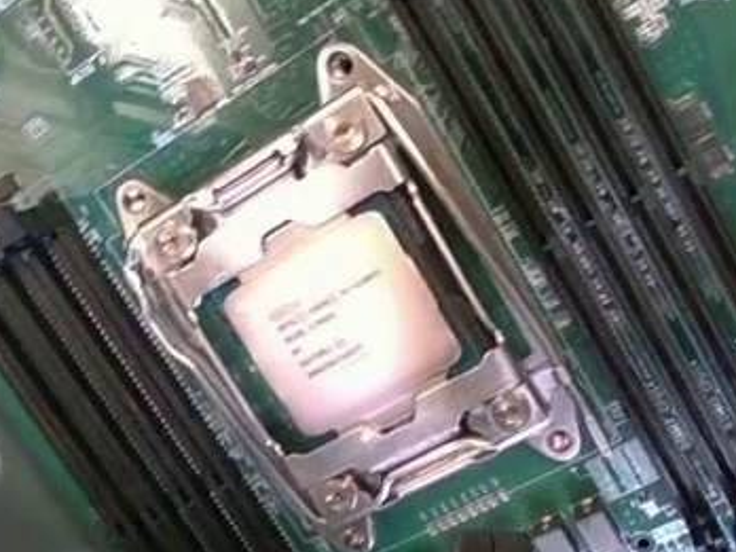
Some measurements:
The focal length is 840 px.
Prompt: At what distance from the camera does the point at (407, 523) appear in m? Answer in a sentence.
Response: Seen from the camera, the point at (407, 523) lies at a depth of 0.198 meters.

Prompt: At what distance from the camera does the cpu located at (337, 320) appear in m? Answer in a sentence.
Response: Seen from the camera, the cpu located at (337, 320) lies at a depth of 0.183 meters.

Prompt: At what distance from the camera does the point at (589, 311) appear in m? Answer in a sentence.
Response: Seen from the camera, the point at (589, 311) lies at a depth of 0.176 meters.

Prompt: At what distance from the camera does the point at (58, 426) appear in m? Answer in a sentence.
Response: Seen from the camera, the point at (58, 426) lies at a depth of 0.208 meters.

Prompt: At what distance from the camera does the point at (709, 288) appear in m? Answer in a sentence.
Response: Seen from the camera, the point at (709, 288) lies at a depth of 0.169 meters.

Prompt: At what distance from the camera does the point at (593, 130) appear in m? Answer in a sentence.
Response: Seen from the camera, the point at (593, 130) lies at a depth of 0.168 meters.

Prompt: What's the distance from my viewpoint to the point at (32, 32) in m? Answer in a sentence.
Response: The z-distance from the camera to the point at (32, 32) is 0.193 meters.

